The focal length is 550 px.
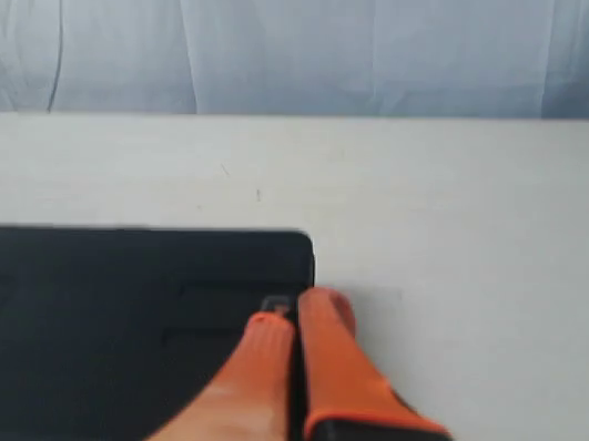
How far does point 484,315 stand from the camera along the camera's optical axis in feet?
1.245

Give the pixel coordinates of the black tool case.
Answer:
[114,334]

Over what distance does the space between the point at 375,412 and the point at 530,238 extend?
0.416 m

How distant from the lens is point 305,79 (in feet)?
2.417

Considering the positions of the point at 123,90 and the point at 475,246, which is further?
the point at 123,90

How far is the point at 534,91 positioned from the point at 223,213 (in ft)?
1.458

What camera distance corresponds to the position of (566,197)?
0.498 metres

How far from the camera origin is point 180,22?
71.8 cm

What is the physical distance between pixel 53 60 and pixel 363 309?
0.620 metres

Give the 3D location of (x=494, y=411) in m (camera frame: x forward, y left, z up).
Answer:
(0.317, -0.113, -0.108)

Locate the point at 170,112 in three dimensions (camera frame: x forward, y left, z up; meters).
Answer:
(0.792, 0.181, 0.158)

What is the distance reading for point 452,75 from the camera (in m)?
0.697

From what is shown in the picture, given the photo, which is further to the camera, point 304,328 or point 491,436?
point 491,436

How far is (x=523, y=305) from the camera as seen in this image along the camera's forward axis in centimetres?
38.6

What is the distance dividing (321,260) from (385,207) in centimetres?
9.6

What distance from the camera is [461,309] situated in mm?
384

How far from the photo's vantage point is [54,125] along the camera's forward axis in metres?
0.661
